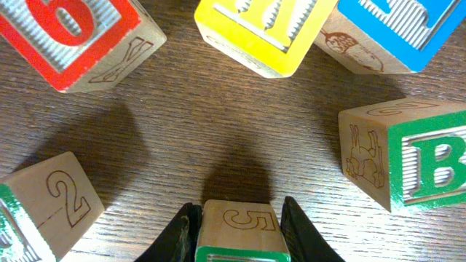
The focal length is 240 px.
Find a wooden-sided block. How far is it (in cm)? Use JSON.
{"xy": [240, 233], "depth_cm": 8.2}
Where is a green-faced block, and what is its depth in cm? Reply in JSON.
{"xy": [403, 134], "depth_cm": 6.8}
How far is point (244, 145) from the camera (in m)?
0.10
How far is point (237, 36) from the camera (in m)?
0.06
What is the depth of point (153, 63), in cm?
9.1
